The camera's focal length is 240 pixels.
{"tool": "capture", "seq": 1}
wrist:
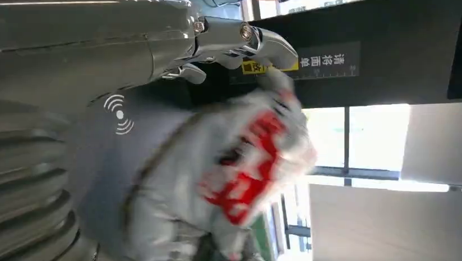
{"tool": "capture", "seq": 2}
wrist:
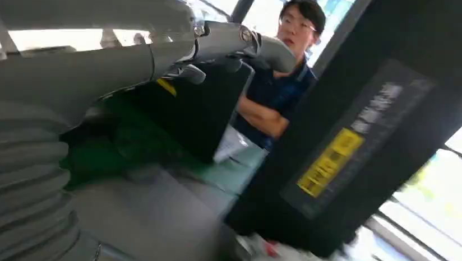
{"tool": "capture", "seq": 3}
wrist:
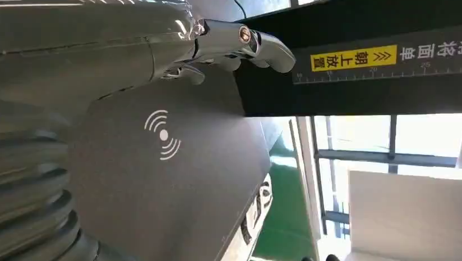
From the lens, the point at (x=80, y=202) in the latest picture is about 19 cm away.
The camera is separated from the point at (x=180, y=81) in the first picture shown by 51 cm.
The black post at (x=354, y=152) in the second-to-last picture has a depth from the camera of 29 cm.
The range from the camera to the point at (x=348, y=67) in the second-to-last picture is 28 cm.
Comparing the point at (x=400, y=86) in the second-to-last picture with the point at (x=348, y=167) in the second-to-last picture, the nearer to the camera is the point at (x=400, y=86) in the second-to-last picture.
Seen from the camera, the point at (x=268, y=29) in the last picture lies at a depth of 35 cm.
